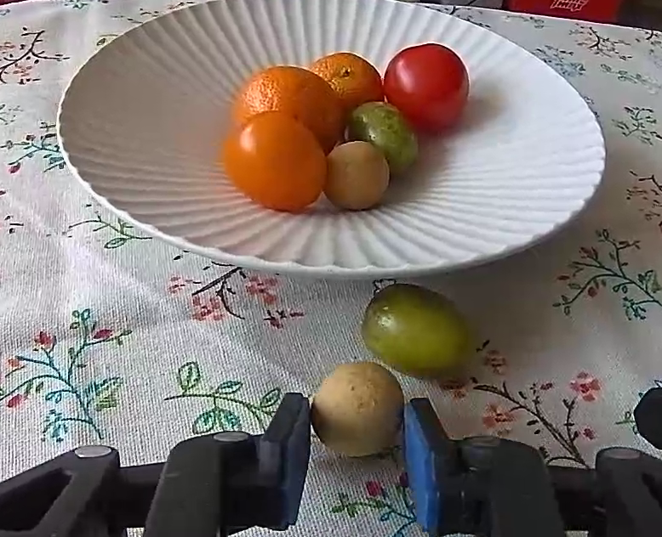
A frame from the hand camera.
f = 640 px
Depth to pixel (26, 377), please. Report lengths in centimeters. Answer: 17.7 cm
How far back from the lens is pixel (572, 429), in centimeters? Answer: 18.0 cm
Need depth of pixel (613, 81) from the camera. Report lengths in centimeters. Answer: 37.7 cm
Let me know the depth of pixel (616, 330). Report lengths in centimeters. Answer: 21.0 cm
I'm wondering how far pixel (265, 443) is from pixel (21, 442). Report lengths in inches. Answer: 3.7 in
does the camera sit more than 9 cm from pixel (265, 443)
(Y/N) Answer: Y
